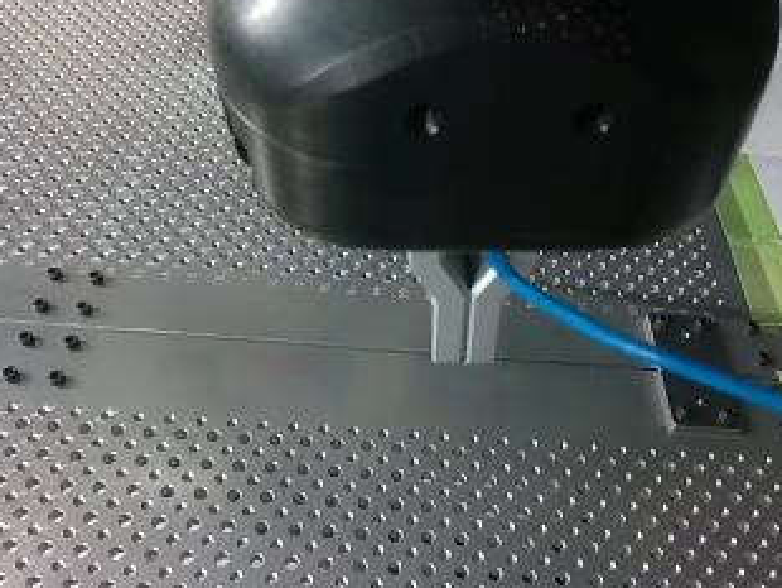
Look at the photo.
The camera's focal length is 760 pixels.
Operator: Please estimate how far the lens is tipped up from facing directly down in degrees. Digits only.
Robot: 41
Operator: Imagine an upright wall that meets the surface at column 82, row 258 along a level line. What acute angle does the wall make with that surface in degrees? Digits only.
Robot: 90
